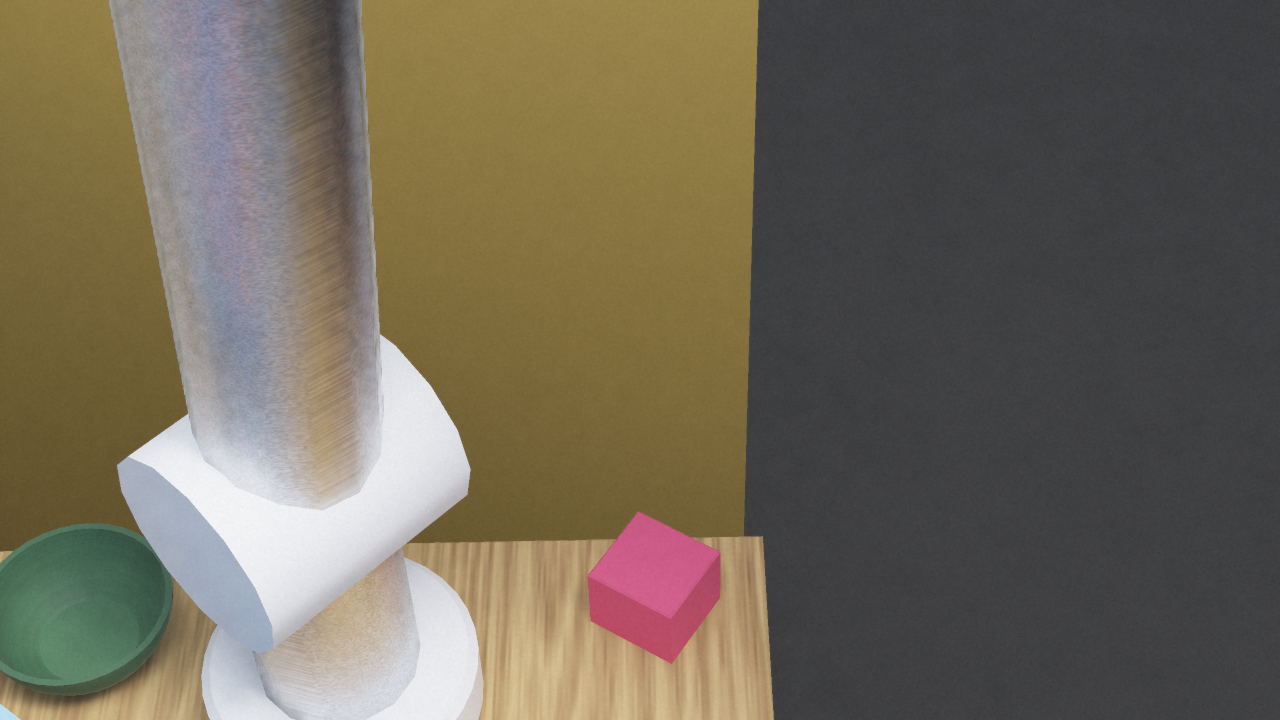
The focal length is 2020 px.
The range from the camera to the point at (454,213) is 119.8 cm.
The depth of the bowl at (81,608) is 92.0 cm.
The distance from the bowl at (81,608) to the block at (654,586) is 26.4 cm.
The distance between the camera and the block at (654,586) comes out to 88.1 cm.
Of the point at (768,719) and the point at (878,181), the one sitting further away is the point at (878,181).
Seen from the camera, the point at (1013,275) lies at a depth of 223.5 cm.
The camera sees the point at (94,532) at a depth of 91.4 cm.
